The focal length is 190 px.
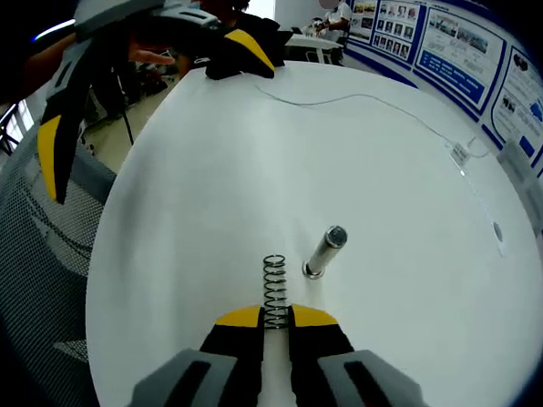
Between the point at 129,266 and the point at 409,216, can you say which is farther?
the point at 409,216

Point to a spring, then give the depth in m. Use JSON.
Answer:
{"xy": [274, 287], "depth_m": 0.127}

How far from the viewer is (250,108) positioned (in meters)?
0.278

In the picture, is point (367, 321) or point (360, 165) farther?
point (360, 165)

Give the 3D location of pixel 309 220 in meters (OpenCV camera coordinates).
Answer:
(0.032, 0.015, 0.160)

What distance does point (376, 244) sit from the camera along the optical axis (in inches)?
5.78

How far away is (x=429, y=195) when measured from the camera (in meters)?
0.184

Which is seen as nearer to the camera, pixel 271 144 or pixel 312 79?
pixel 271 144

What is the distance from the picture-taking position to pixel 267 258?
0.460ft

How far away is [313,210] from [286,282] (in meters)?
0.068

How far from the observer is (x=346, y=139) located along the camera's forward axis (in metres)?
0.234

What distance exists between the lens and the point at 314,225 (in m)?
0.158

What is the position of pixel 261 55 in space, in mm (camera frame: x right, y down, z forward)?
(-7, -103, 104)

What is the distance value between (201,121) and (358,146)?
226 millimetres

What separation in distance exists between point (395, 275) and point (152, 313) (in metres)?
0.201

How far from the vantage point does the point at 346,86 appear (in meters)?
0.384

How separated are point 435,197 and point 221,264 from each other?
0.263 metres

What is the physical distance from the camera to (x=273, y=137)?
0.230m
